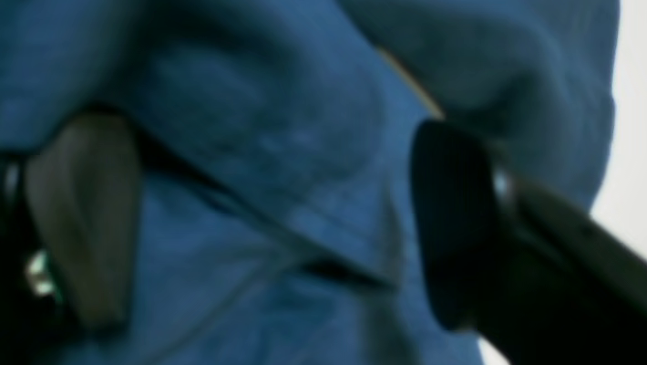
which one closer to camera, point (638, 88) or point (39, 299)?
point (39, 299)
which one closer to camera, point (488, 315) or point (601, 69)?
point (488, 315)
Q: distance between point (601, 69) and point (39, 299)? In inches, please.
~6.8 inches
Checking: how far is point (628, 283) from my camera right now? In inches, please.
~2.4 inches
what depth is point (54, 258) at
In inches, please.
~2.9 inches
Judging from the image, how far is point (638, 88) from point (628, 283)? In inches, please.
~7.5 inches
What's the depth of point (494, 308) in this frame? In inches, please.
~3.1 inches
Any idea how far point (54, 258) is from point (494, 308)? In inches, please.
~2.7 inches
